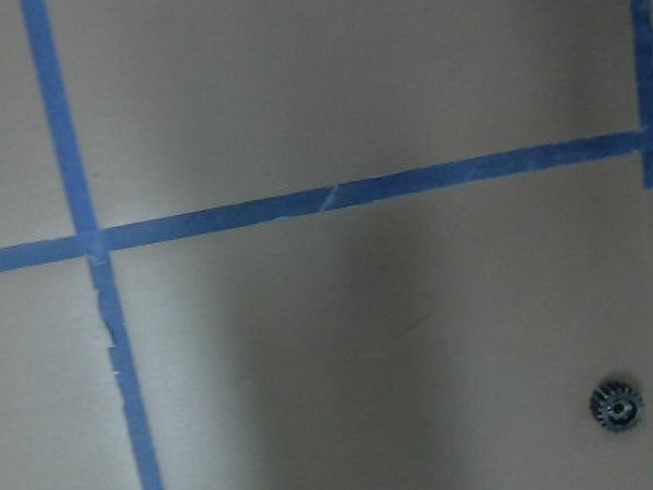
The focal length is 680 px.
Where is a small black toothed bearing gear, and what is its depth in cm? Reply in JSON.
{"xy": [618, 405], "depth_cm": 31.2}
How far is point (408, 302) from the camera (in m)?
0.304
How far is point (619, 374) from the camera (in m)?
0.313
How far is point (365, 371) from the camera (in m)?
0.310
